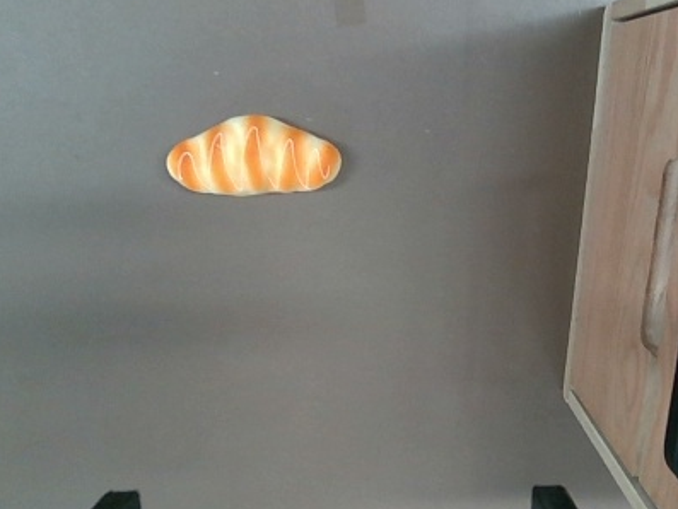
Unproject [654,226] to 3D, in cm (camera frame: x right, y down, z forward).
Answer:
(20.1, -1.8, 40.9)

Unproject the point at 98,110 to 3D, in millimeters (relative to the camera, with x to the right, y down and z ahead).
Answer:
(-195, -118, 552)

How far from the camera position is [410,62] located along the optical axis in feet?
1.74

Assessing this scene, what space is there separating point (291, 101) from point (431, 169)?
5.02 inches

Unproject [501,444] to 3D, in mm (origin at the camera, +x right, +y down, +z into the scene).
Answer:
(150, 176, 602)

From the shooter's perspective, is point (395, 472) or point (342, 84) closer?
point (342, 84)

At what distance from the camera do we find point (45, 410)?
61.5cm

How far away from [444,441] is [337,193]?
0.25 metres

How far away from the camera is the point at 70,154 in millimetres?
561

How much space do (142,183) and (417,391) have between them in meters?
0.30

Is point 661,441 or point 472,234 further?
point 472,234

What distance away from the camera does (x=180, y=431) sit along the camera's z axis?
61.4cm

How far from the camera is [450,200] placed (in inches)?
21.81

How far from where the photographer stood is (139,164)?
560 millimetres

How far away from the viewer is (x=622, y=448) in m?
0.45

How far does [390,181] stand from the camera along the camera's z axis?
0.55 metres

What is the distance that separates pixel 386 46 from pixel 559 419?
362mm

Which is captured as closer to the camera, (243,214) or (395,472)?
(243,214)

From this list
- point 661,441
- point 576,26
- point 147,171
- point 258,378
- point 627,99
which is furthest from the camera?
point 258,378

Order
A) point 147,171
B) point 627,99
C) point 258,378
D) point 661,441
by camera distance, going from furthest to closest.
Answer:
1. point 258,378
2. point 147,171
3. point 627,99
4. point 661,441

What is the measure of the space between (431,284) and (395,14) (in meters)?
0.22

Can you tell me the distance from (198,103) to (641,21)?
13.42 inches

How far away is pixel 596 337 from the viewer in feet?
1.67
